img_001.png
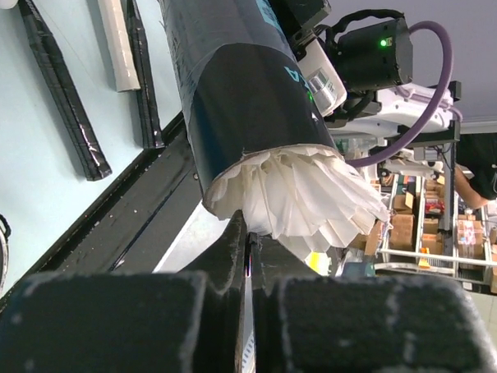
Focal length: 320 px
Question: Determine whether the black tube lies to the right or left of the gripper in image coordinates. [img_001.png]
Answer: left

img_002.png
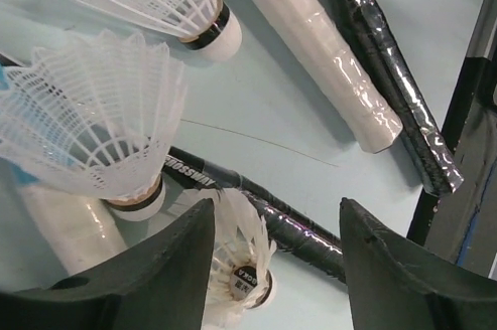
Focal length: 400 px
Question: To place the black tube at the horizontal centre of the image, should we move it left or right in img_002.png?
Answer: left

